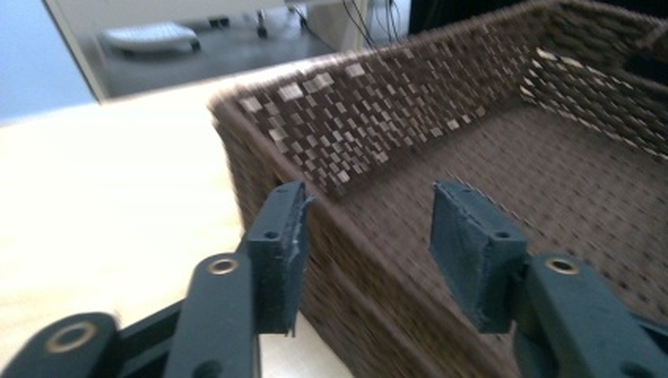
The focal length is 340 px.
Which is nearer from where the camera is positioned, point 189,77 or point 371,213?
point 371,213

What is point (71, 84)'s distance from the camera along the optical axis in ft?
4.022

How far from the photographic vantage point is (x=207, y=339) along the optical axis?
0.051m

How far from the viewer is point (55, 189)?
29.2 centimetres

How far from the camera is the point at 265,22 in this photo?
208.6 centimetres

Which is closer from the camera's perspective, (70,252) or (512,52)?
(70,252)

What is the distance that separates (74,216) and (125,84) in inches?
60.63

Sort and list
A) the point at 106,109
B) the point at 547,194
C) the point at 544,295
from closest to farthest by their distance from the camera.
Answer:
the point at 544,295, the point at 547,194, the point at 106,109

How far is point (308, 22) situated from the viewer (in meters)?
2.034

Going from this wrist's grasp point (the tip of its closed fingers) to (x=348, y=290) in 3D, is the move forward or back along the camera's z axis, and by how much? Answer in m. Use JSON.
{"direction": "forward", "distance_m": 0.037}

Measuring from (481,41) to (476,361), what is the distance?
0.312 meters

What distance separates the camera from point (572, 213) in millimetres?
286

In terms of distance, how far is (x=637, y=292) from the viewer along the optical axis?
236 mm

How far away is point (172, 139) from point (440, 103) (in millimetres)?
269

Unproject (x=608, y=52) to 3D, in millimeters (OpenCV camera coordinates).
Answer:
(276, -137, 342)

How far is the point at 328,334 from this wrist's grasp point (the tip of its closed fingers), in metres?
0.130

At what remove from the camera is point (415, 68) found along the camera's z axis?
28.2 cm

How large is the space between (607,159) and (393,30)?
1.652 meters

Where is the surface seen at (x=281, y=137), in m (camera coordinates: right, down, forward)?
(-0.036, -0.035, 0.230)

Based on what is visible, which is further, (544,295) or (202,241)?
(202,241)

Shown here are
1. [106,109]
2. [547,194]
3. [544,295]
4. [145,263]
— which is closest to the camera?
[544,295]

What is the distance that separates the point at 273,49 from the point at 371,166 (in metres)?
1.730

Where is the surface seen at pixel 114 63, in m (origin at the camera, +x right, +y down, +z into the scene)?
(-1.074, -0.612, 1.653)

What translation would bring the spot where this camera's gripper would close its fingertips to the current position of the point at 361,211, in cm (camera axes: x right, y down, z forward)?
(1.7, 2.3, 17.2)

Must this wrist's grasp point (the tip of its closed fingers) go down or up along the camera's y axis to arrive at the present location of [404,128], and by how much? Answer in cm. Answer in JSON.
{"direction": "up", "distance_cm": 5.1}

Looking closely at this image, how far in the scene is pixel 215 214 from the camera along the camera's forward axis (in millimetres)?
280

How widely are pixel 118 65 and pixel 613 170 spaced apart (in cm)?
195.4
